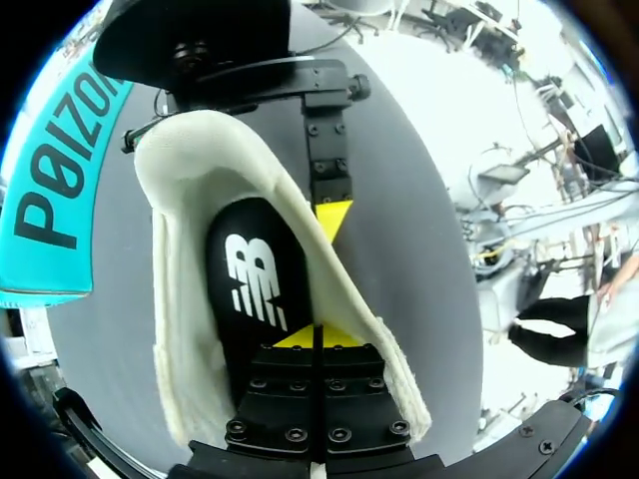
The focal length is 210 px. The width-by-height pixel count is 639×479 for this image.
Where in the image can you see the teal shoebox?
[50, 200]

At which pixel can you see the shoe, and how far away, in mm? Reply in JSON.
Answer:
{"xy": [201, 161], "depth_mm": 60}

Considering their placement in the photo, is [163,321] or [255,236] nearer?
[163,321]

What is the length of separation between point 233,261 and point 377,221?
0.371 feet

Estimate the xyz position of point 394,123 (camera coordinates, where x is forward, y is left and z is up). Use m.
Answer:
(0.184, -0.077, 0.128)

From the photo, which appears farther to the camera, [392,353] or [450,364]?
[450,364]

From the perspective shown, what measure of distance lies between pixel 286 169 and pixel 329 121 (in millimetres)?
80

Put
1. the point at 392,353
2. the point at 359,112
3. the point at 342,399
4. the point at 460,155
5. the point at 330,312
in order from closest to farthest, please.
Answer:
1. the point at 342,399
2. the point at 392,353
3. the point at 330,312
4. the point at 359,112
5. the point at 460,155

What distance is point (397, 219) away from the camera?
0.17m

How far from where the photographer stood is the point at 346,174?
10.6cm

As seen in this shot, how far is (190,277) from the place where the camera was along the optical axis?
0.09 metres

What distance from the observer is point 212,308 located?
112 millimetres

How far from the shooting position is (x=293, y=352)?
0.09 meters

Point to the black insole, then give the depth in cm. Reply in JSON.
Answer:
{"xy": [251, 289], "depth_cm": 11.5}

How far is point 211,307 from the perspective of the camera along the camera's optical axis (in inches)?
4.37

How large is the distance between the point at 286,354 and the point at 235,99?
0.387 ft

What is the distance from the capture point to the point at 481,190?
66.7 cm

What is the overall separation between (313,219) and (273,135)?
13.5 centimetres

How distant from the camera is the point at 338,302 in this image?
0.330 feet

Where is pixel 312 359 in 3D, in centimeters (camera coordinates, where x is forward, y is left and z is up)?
(8.2, 0.4, -5.0)
